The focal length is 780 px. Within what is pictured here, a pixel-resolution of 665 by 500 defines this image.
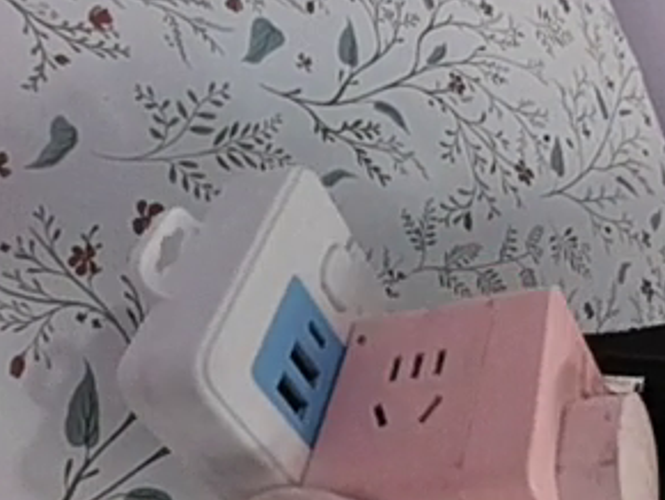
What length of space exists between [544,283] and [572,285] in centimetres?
3.4

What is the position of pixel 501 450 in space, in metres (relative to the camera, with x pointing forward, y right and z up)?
(0.158, 0.035, -0.042)

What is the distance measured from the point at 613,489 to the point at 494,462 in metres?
0.027

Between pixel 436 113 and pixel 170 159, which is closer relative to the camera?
pixel 170 159

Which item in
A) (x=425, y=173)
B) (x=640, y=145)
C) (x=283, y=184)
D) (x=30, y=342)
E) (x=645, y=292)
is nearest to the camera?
(x=283, y=184)

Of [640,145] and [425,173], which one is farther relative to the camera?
[640,145]

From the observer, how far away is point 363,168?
407 mm

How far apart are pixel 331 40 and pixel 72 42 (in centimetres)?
15.4

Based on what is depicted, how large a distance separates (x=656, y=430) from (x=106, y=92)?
9.83 inches

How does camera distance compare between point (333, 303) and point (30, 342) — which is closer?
point (333, 303)

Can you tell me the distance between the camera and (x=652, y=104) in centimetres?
68.7

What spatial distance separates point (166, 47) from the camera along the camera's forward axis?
0.345m

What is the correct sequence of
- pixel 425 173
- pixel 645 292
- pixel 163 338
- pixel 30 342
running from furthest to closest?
pixel 645 292
pixel 425 173
pixel 30 342
pixel 163 338

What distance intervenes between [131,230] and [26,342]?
0.066 meters

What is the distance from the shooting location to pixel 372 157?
414 millimetres

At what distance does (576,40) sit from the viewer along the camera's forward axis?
0.617 meters

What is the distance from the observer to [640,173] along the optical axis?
0.629 m

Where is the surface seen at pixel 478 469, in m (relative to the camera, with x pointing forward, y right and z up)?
(0.158, 0.030, -0.046)

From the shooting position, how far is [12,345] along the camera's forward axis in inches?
10.47

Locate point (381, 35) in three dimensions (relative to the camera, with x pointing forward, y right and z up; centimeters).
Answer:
(44.9, 2.8, 12.6)

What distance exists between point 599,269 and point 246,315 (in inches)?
16.39

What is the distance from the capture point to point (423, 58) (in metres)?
0.469

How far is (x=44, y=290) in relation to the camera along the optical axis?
0.917 feet
